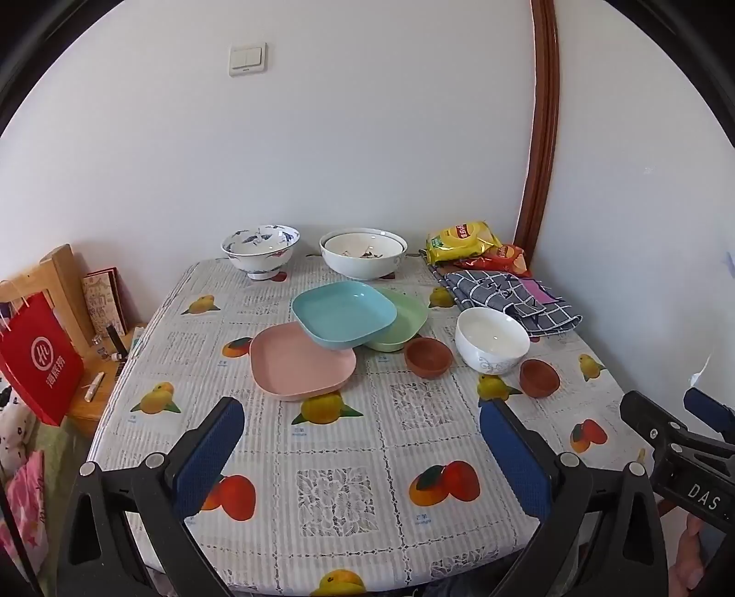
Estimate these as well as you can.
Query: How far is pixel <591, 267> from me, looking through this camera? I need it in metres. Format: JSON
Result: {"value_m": 0.545}
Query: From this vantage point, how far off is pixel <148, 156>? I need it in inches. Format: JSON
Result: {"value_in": 19.0}
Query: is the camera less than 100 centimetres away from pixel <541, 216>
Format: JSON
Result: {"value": true}
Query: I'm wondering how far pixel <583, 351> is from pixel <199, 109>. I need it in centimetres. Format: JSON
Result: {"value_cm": 102.3}
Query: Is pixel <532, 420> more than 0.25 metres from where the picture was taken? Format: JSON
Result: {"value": true}
